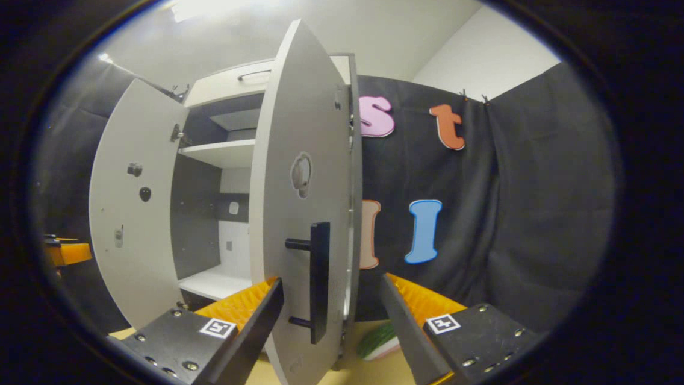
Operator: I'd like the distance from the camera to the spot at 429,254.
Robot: 698 mm
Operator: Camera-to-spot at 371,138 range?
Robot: 736 mm
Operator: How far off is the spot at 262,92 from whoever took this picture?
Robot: 403 mm
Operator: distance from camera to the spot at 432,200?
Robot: 720 mm
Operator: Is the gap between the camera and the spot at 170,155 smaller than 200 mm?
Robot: no
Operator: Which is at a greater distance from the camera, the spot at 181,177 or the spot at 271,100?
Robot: the spot at 181,177
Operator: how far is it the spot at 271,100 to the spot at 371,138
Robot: 636 mm
